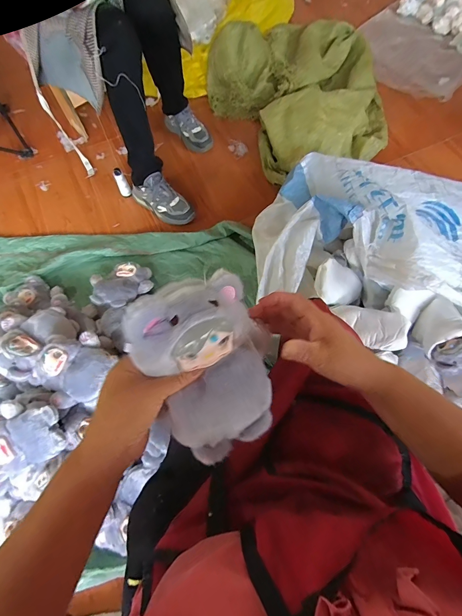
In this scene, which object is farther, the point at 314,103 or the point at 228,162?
the point at 228,162

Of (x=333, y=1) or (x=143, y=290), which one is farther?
(x=333, y=1)

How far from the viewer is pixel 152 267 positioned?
1.014 meters

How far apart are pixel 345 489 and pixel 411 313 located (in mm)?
549

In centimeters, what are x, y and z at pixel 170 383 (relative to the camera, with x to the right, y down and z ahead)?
(-6.1, 7.5, 31.1)

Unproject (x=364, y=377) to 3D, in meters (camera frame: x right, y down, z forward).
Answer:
(0.139, 0.073, 0.322)

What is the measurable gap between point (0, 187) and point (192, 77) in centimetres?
87.0

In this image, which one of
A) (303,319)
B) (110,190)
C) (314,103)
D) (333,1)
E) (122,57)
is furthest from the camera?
(333,1)

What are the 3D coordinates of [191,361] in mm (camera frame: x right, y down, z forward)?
(-38, 51, 296)

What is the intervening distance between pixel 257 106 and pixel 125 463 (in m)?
1.364

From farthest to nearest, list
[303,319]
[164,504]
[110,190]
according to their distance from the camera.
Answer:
1. [110,190]
2. [164,504]
3. [303,319]

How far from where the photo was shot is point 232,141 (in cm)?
121.2

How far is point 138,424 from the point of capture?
291 millimetres

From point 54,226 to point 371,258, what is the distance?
1049mm

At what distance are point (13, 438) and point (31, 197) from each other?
0.878m

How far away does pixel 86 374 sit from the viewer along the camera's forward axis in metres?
0.737

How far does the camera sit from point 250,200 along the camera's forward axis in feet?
3.526

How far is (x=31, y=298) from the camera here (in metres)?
0.930

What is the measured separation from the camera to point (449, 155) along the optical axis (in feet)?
3.739

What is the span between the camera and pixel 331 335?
0.331 metres

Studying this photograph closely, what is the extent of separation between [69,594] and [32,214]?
1.180m

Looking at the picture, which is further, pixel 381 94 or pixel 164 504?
pixel 381 94

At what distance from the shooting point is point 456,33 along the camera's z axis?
4.297 feet
